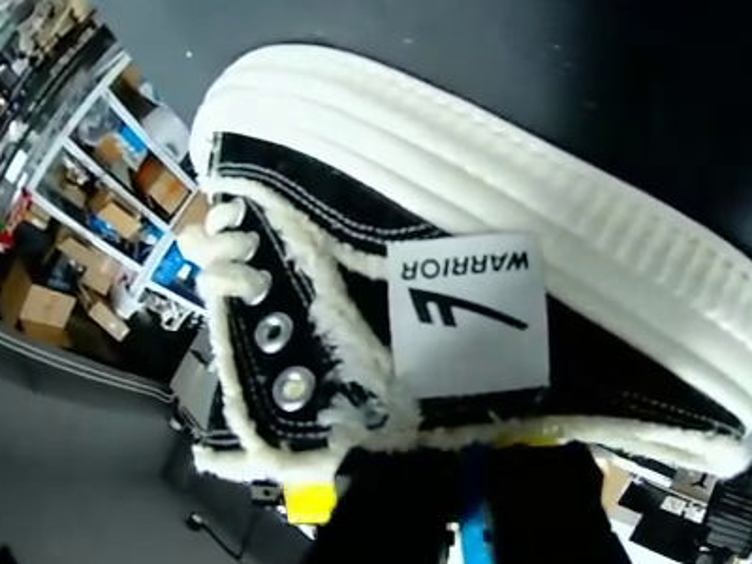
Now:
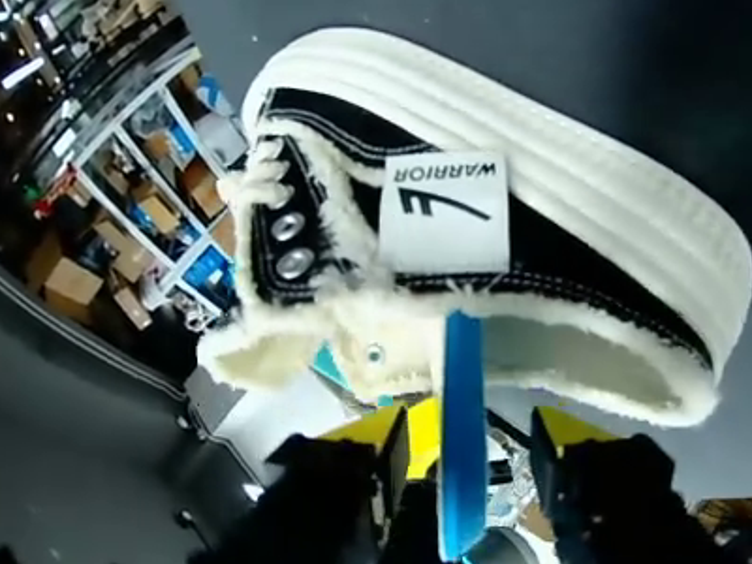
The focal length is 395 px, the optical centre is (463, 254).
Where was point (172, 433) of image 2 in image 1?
[167, 437]
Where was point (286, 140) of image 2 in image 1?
[249, 203]
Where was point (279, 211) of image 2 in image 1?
[258, 309]
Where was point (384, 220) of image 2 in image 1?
[396, 332]
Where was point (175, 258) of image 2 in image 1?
[142, 260]
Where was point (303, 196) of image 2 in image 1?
[284, 288]
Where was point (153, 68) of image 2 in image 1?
[94, 72]
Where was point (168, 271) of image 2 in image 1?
[136, 275]
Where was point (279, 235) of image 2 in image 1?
[265, 346]
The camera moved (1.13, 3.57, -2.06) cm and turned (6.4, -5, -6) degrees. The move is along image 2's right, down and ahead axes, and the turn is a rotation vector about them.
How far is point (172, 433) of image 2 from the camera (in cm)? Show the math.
Same point in image 1: (167, 437)
Lens distortion: too large to triangulate
Estimated depth ≈ 304.5 cm
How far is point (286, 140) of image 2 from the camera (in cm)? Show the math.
Same point in image 1: (249, 203)
Lens distortion: too large to triangulate
Estimated depth ≈ 14.6 cm
